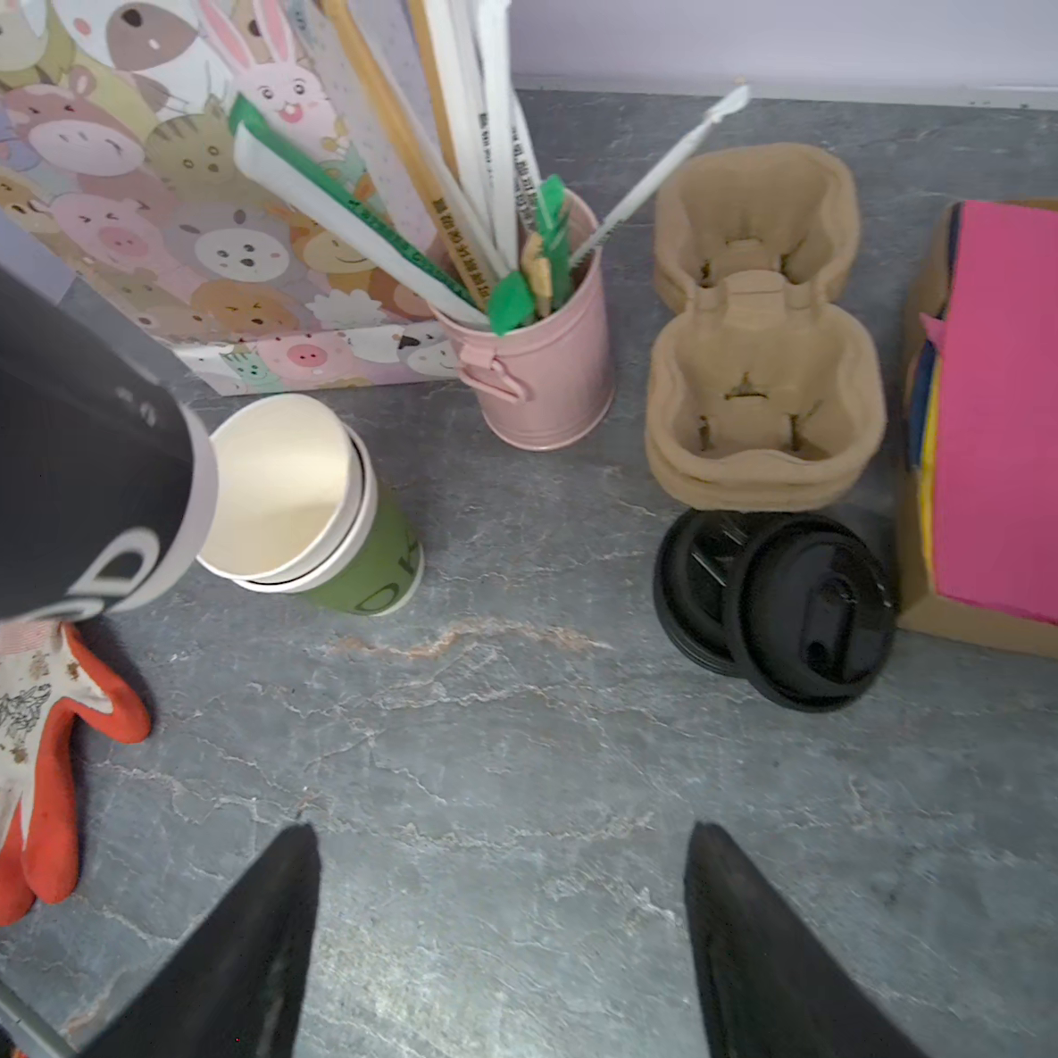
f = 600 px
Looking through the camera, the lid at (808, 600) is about 282 millimetres away.
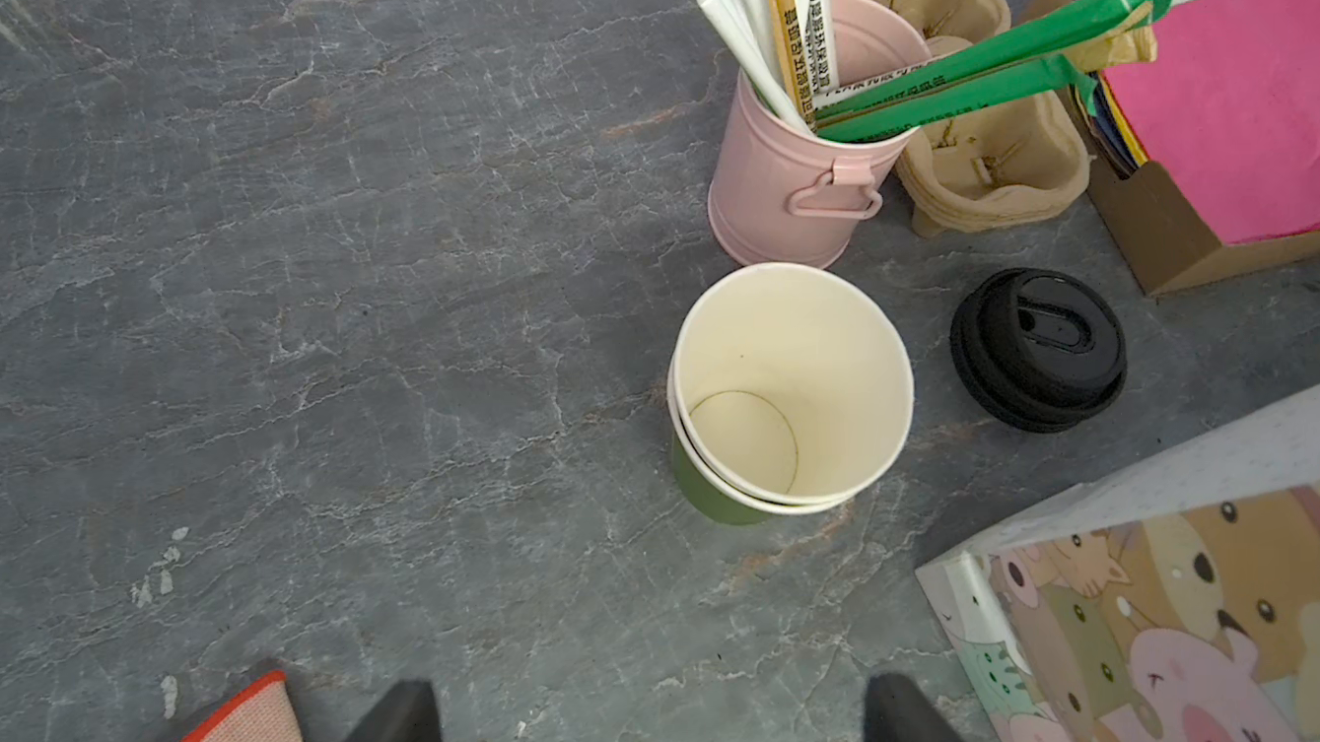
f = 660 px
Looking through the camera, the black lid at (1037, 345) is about 358 millimetres away.
